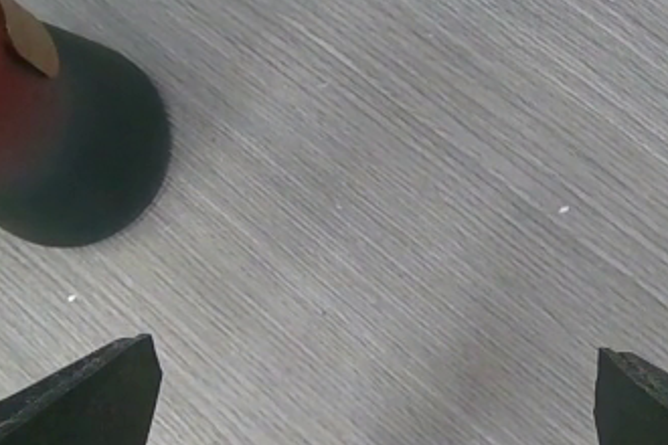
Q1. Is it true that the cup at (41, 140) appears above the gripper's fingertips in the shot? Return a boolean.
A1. True.

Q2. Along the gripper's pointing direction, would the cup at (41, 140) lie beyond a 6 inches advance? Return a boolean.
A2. False

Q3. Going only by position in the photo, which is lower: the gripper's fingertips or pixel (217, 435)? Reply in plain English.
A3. Pixel (217, 435) is lower in the photo.

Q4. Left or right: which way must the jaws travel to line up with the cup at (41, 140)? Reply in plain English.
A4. Compared with the jaws, the cup at (41, 140) is off to the left.

